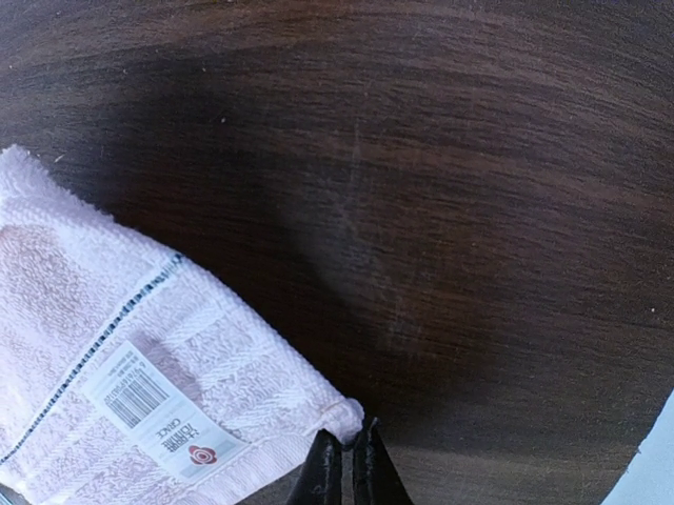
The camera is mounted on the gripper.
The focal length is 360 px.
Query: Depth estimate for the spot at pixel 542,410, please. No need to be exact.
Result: The depth is 9cm.
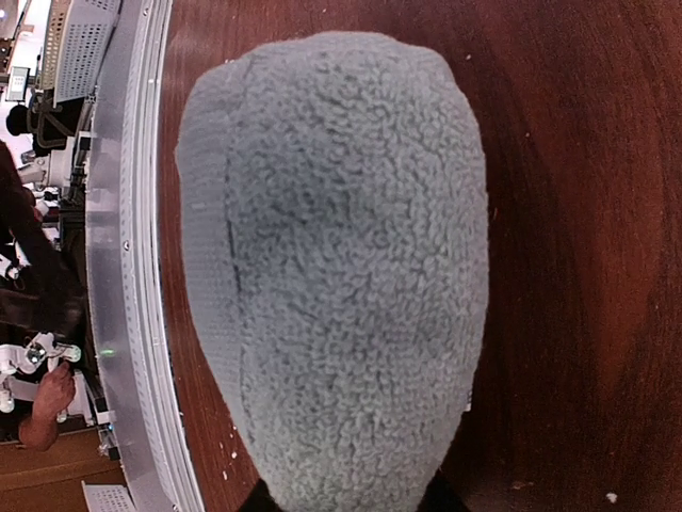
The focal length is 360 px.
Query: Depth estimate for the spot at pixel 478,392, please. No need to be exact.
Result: The depth is 8cm.
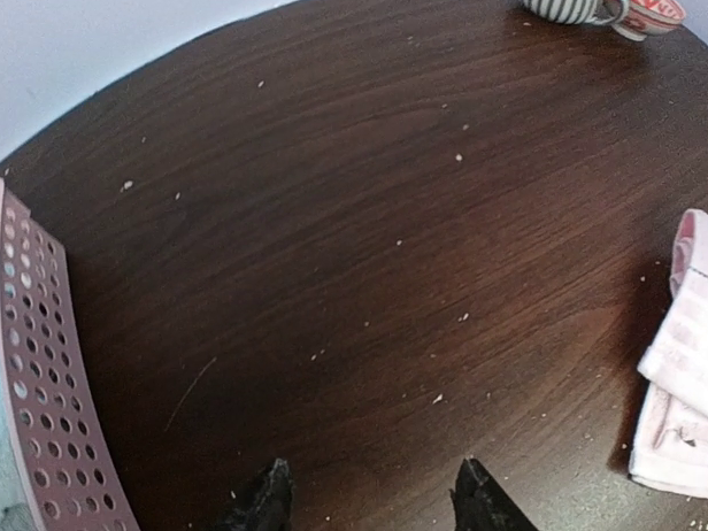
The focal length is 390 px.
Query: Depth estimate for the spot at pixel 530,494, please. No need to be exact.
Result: The depth is 16cm.
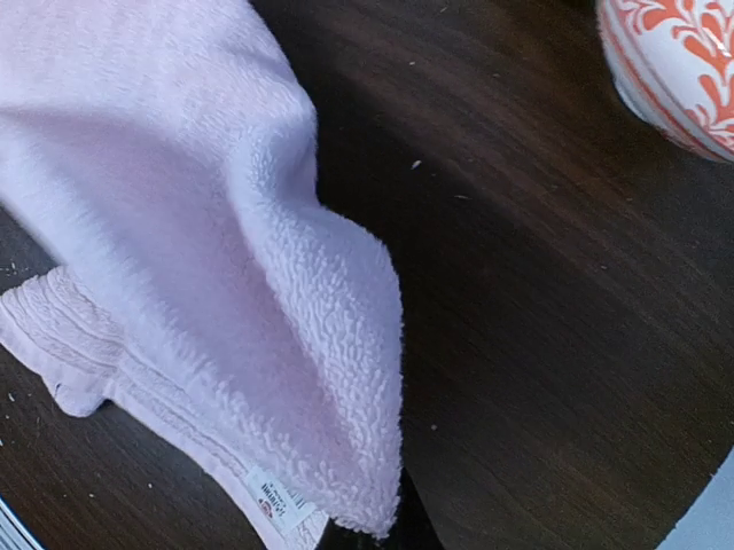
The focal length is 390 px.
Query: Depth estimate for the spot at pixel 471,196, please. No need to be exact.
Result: The depth is 16cm.
